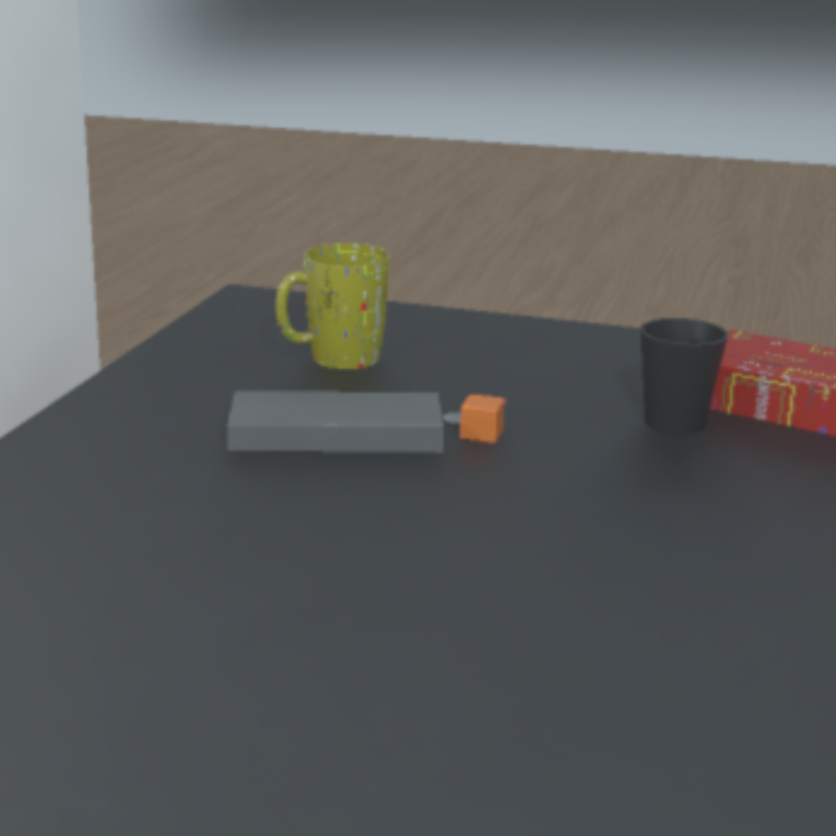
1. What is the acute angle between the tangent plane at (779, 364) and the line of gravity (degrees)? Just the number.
88
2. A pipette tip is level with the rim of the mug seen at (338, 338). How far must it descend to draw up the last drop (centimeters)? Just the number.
9.7
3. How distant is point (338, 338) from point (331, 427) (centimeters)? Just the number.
18.7
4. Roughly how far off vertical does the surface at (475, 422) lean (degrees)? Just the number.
1
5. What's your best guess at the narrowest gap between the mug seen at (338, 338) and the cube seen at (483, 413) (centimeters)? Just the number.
15.8
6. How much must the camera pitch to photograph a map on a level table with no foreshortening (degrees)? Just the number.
68
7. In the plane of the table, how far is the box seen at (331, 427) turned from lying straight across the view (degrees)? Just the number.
2
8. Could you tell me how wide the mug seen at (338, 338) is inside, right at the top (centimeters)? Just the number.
7.4
